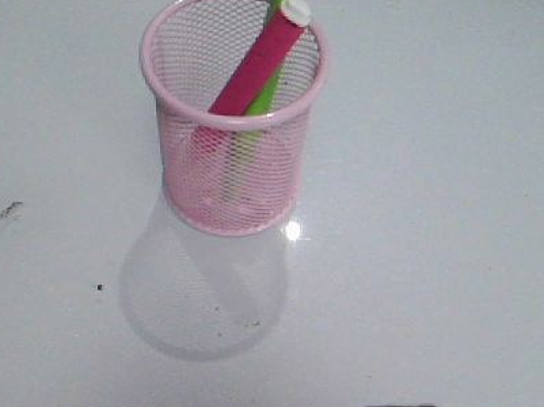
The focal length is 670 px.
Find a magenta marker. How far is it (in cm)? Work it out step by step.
Location: (290, 19)
Endpoints: (249, 50), (276, 68)
Apparent size = sqrt((276 - 249)^2 + (68 - 50)^2) = 32 px
Actual size ≈ 1.5 cm
Depth = focal length * actual size / apparent size = 670 * 1.5 / 32 = 31.4 cm
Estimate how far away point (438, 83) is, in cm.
44.4
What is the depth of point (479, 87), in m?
0.443
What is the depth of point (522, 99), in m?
0.439
